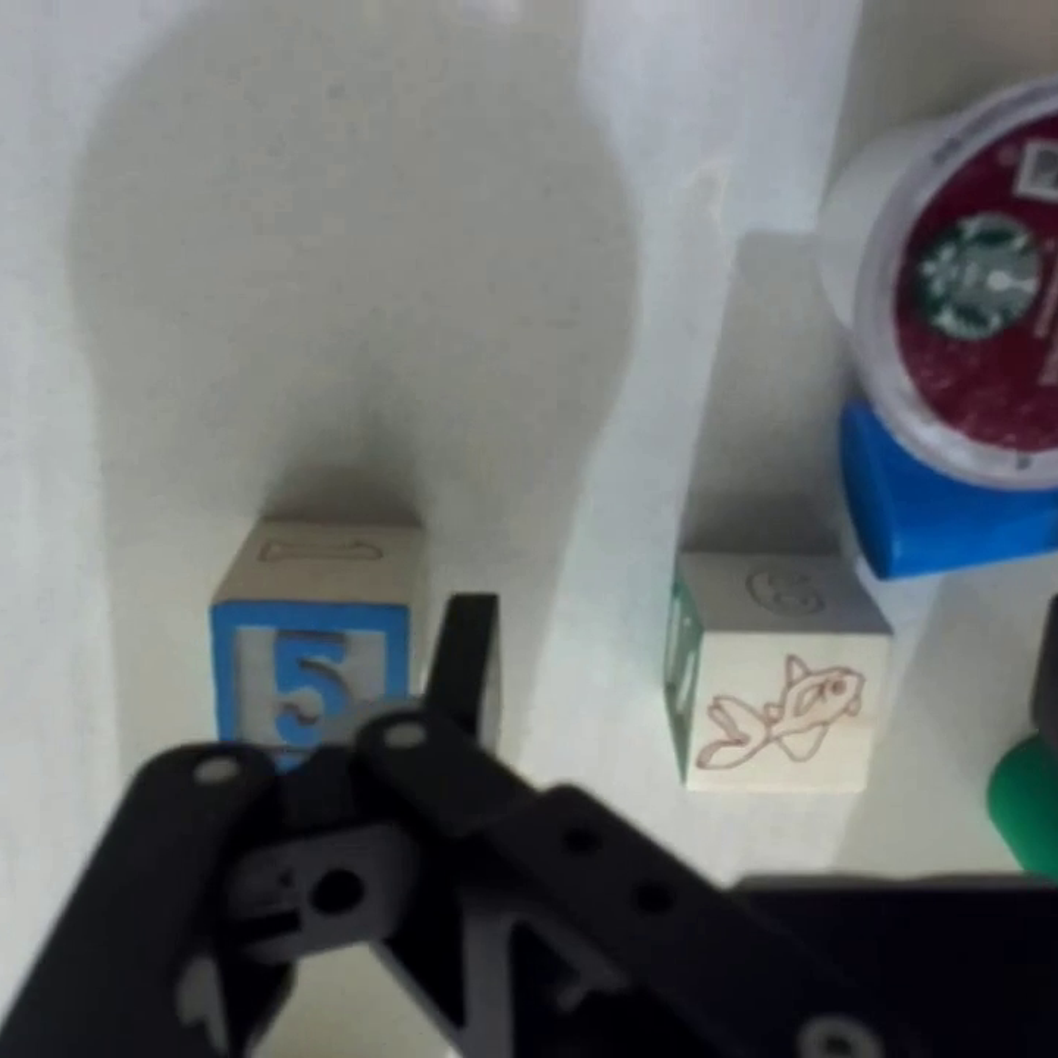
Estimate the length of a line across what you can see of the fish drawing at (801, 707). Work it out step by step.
Physical size ≈ 2.4 cm
Opposite edges: (709, 715), (860, 702)
Apparent size = sqrt((860 - 709)^2 + (715 - 702)^2) = 152 px
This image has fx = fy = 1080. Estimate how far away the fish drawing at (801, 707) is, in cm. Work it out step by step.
Depth = focal length * physical size / apparent size = 1080 * 2.4 / 152 = 17.1 cm
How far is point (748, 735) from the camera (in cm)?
17.1
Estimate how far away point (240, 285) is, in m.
0.168
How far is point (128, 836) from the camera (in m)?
0.100
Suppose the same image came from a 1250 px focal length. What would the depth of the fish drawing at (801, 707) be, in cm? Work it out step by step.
Depth = focal length * physical size / apparent size = 1250 * 2.4 / 152 = 19.7 cm
